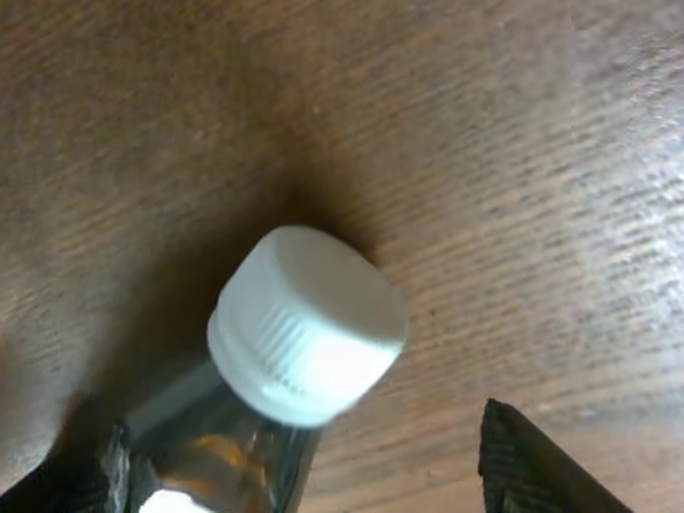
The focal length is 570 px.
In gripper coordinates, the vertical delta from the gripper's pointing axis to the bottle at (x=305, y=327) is 2.0 centimetres up.
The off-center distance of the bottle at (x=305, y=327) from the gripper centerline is 0.4 centimetres right.
